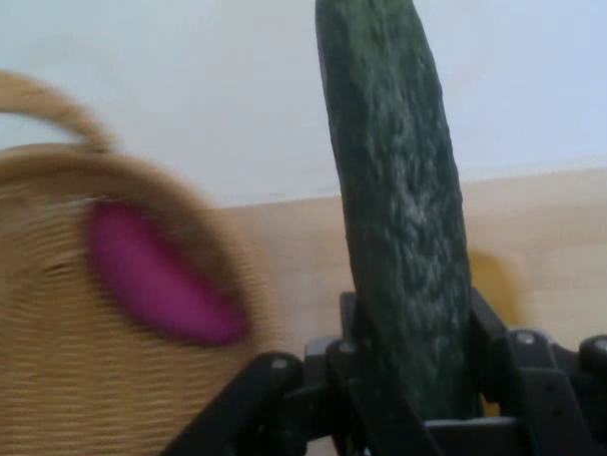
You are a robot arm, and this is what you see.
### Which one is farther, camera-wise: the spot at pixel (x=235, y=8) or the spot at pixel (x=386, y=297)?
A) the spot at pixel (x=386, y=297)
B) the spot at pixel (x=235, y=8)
B)

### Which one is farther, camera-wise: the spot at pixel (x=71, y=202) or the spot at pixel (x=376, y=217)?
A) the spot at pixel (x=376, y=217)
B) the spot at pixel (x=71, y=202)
B)

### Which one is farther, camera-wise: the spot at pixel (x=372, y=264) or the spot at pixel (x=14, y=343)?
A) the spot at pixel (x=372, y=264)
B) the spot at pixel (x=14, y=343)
B)

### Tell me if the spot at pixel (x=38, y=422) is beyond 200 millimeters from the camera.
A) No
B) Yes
B)

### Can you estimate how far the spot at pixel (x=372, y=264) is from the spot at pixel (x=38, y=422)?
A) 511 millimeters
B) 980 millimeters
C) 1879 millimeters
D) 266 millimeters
D)

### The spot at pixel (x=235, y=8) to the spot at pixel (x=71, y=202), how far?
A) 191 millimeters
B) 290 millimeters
A)

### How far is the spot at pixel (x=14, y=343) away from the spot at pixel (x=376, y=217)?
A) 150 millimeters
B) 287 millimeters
B)

